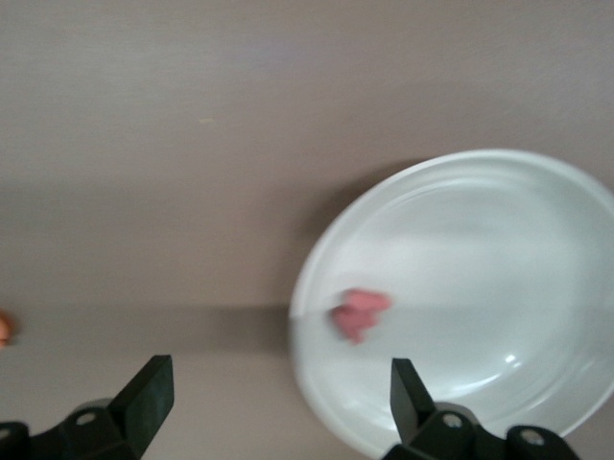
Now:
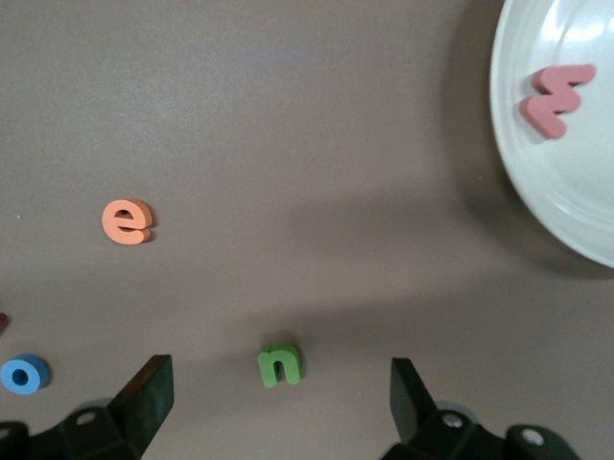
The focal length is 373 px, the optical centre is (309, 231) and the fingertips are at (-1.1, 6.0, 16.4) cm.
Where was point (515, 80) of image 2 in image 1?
[331, 291]
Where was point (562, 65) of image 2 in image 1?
[367, 288]
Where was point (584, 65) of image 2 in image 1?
[383, 293]
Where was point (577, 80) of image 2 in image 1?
[376, 303]
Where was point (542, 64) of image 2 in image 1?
[353, 284]
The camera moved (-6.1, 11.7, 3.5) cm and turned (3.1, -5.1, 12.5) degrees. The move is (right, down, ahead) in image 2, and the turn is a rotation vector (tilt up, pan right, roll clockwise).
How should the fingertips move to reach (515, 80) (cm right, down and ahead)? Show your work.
Same point in image 1: (331, 291)
Lens distortion: small
Without the rotation = (331, 291) rotated by (-3.1, 5.1, -12.5) degrees = (380, 303)
Disparity in y = 303 - 80 = 223 px
Pixels from centre = 303 - 231 = 72 px
Depth = (focal length * move down - pixels from centre * move ahead) / disparity = (373 * 11.7 - 72 * 3.5) / 223 = (4364.1 - 252) / 223 = 4112.1 / 223 = 18.4 cm
Right of the camera = (x - centre x) * depth / focal length = (515 - 309) * 18.4 / 373 = 10.2 cm
Down from the camera = (y - centre y) * depth / focal length = (80 - 231) * 18.4 / 373 = -7.4 cm
Offset = (right, down, depth) - fingertips = (10.2, -7.4, 18.4) - (-1.1, 6.0, 16.4) = (11.3, -13.4, 2.0) cm
Between the fingers? no
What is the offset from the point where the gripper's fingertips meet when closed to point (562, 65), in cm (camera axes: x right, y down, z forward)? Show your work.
Same point in image 1: (367, 288)
Lens distortion: small
Without the rotation = (367, 288) rotated by (-3.1, 5.1, -12.5) degrees = (416, 292)
Disparity in y = 292 - 65 = 227 px
Pixels from centre = 292 - 231 = 61 px
Depth = (focal length * move down - pixels from centre * move ahead) / disparity = (373 * 11.7 - 61 * 3.5) / 227 = (4364.1 - 213.5) / 227 = 4150.6 / 227 = 18.3 cm
Right of the camera ≈ 12.6 cm
Down from the camera ≈ -8.3 cm
Offset = (right, down, depth) - fingertips = (12.6, -8.3, 18.3) - (-1.1, 6.0, 16.4) = (13.7, -14.3, 1.9) cm
Between the fingers? no
